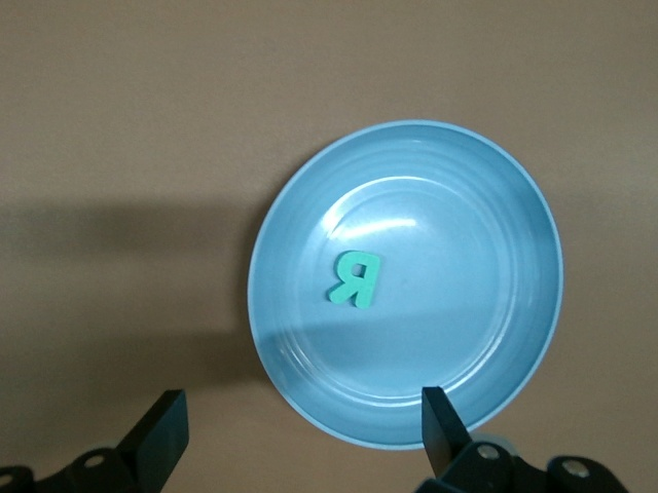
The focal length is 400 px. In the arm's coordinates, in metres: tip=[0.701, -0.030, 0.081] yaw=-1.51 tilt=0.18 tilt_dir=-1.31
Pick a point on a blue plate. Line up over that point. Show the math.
Blue plate: pixel (405, 272)
Going straight down, the gripper lands at: (289, 340)
Gap right in the picture: about 0.074 m
Gap up in the picture: about 0.037 m
Picture right, in the arm's axes = (cos(yaw), sin(yaw)) = (cos(-1.51), sin(-1.51)) = (0.061, -0.998)
Picture up, in the arm's axes = (-sin(yaw), cos(yaw)) = (0.998, 0.061)
Move = gap right * picture right + gap up * picture up = 0.074 * (0.061, -0.998) + 0.037 * (0.998, 0.061) = (0.041, -0.072) m
Goal = tip + move = (0.701, -0.030) + (0.041, -0.072) = (0.742, -0.102) m
Distance to move = sqrt(0.041^2 + (-0.072)^2) = 0.083 m
Lined up to begin with (within 0.02 m)? 0.083 >= 0.02, so no
